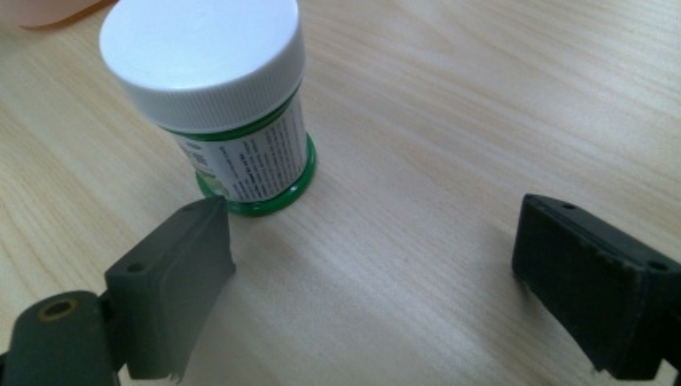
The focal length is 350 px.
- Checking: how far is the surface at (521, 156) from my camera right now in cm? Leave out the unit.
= 12
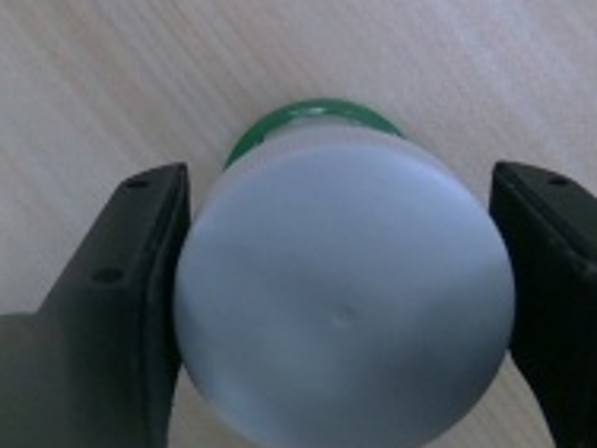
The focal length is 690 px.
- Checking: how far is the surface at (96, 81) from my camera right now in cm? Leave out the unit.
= 13
